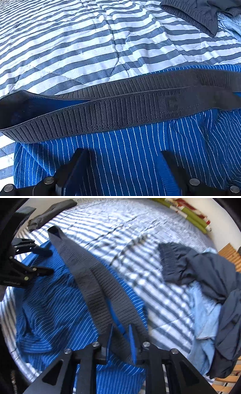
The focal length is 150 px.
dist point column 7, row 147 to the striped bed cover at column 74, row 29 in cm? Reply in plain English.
I'd say 17.1 cm.
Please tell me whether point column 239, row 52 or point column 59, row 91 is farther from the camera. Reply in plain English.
Point column 239, row 52 is farther.
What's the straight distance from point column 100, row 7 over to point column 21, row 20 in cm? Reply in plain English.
Somewhere around 16.5 cm.
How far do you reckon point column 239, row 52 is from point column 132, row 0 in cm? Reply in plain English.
Best guess: 22.4 cm.
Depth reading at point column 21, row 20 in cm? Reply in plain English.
The depth is 21.7 cm.
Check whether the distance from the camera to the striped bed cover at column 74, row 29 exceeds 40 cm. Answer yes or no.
No
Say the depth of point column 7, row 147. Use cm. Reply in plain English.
Depth: 10.9 cm.
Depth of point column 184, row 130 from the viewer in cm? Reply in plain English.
Point column 184, row 130 sits about 11.7 cm away.
